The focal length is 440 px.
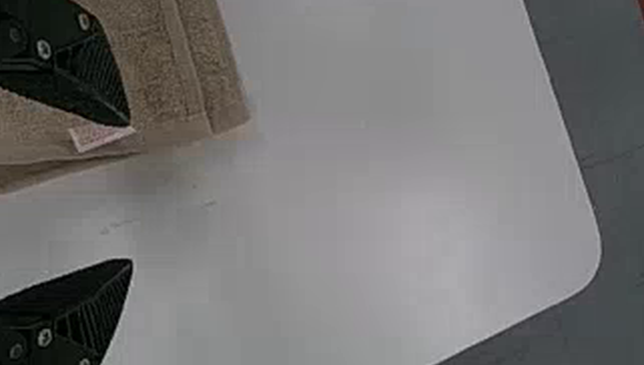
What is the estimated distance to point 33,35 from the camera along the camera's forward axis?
123 millimetres

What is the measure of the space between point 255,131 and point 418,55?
0.127 m

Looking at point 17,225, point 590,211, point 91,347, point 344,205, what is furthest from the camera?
point 590,211

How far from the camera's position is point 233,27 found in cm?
25.7

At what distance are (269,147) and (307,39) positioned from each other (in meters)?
0.074

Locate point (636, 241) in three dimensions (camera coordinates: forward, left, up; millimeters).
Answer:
(1528, -1047, -199)

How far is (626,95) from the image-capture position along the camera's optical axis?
1601 mm

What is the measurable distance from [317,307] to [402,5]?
0.207 metres

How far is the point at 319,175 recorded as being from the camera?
0.265 meters

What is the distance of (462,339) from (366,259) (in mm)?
85

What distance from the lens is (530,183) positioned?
0.321 meters

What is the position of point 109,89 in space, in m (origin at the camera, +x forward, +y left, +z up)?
(0.158, 0.080, 0.035)

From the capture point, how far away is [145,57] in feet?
0.754

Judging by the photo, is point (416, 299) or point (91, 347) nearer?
point (91, 347)

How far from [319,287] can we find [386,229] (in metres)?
0.056

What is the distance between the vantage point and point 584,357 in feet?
4.538

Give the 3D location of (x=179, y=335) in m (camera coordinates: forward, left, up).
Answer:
(0.224, 0.076, -0.082)

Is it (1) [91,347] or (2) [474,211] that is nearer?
(1) [91,347]

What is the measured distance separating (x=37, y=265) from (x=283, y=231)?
12.9cm

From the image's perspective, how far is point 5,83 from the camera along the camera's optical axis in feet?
0.430

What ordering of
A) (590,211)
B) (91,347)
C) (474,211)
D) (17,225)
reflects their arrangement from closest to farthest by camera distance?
(91,347)
(17,225)
(474,211)
(590,211)

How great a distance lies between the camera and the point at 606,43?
1.598 meters

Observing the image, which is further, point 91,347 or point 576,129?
point 576,129
